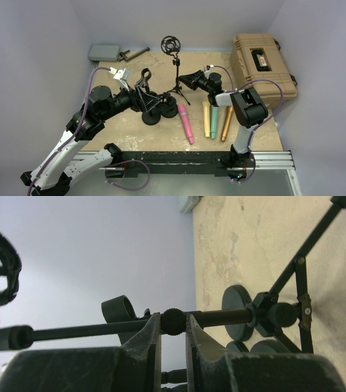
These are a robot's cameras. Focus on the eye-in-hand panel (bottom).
Along the camera's viewing axis, the surface at x=179, y=294 is 78 centimeters out.
Of the surface at x=174, y=246 and the knurled knob at x=173, y=322, the more distant from the viewpoint is the surface at x=174, y=246.
The distance from the camera to the surface at x=278, y=224 is 22 centimeters.
